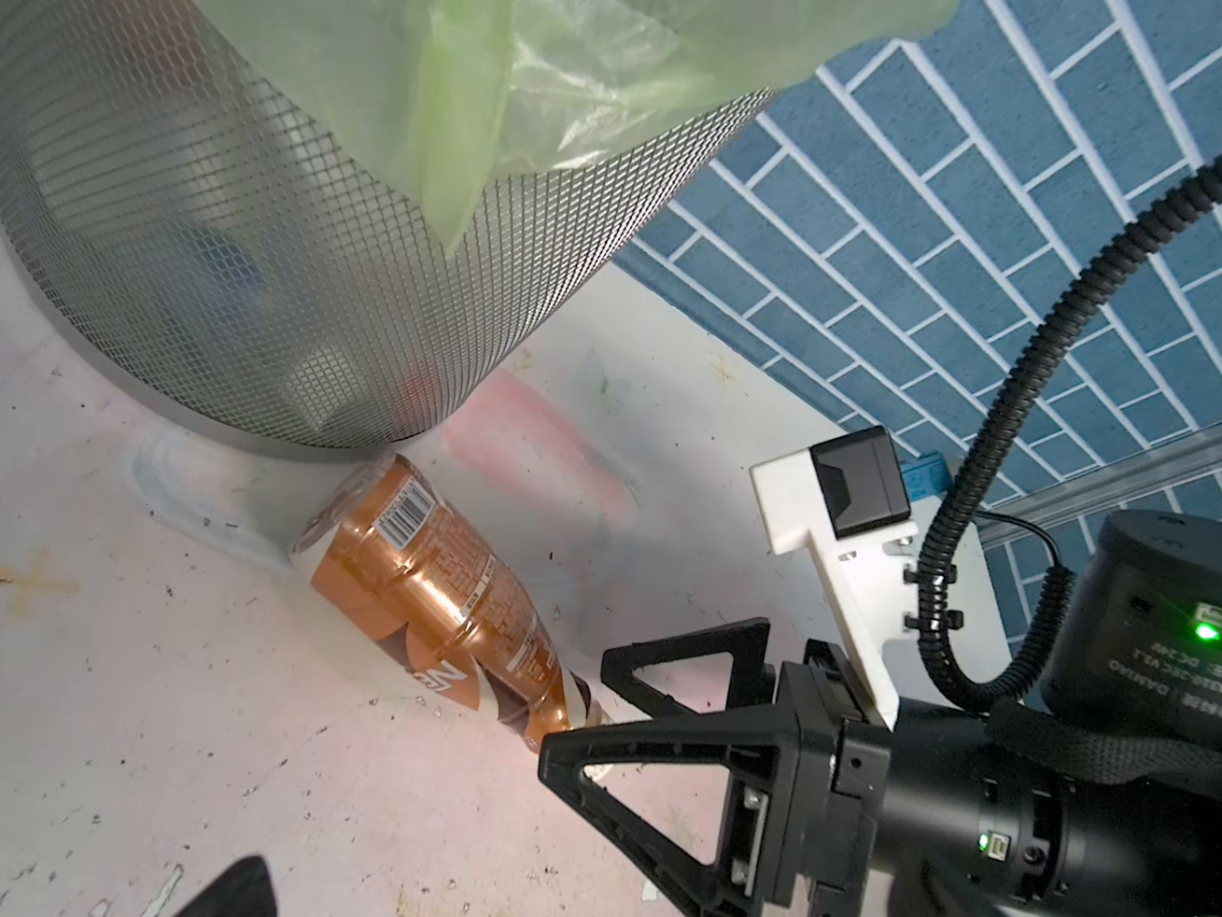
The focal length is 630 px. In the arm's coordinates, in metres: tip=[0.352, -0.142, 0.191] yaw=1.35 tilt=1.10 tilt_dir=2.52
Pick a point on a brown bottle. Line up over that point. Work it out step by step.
Brown bottle: at (394, 555)
Going straight down, the gripper lands at: (253, 885)
Error right in the picture ≈ 0.010 m
Error up in the picture ≈ 0.098 m
Picture right, in the arm's axes = (cos(yaw), sin(yaw)) = (cos(1.35), sin(1.35)) = (0.219, 0.976)
Picture up, in the arm's axes = (-sin(yaw), cos(yaw)) = (-0.976, 0.219)
Move = error right × picture right + error up × picture up = 0.010 × (0.219, 0.976) + 0.098 × (-0.976, 0.219) = (-0.093, 0.031) m
Goal = tip + move = (0.352, -0.142) + (-0.093, 0.031) = (0.259, -0.111) m
Distance to move = √((-0.093)² + 0.031²) = 0.098 m
Lined up before moving (within 0.02 m)? 0.098 ≥ 0.02, so no
